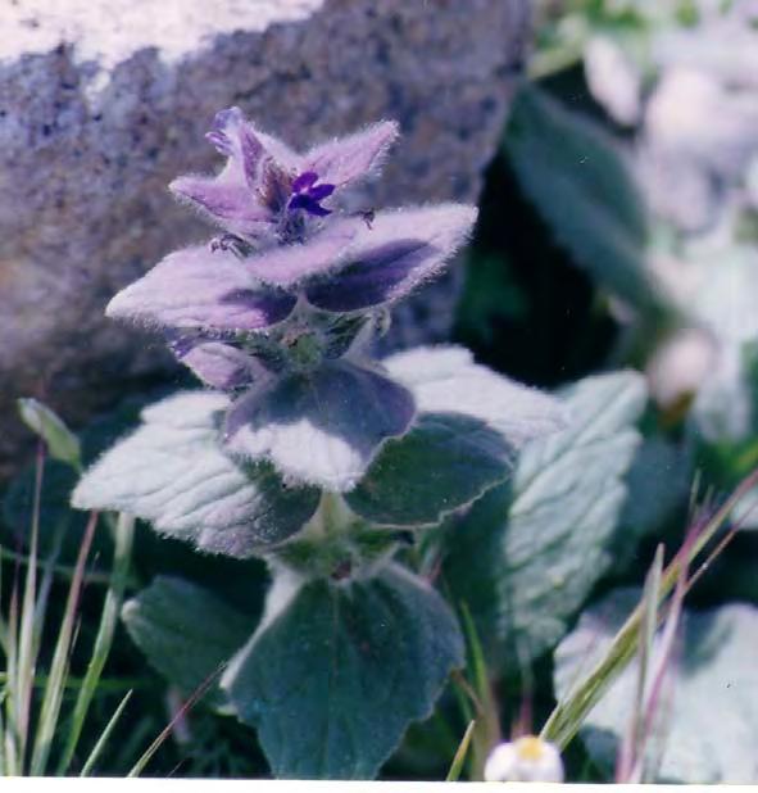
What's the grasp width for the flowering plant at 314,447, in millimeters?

About 97 mm

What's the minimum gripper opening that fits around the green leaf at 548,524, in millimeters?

About 32 mm

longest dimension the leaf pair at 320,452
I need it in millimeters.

About 99 mm

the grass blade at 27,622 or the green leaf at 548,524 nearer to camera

The grass blade

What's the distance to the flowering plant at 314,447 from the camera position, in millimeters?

About 378 mm

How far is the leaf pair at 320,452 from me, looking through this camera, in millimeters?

About 377 mm

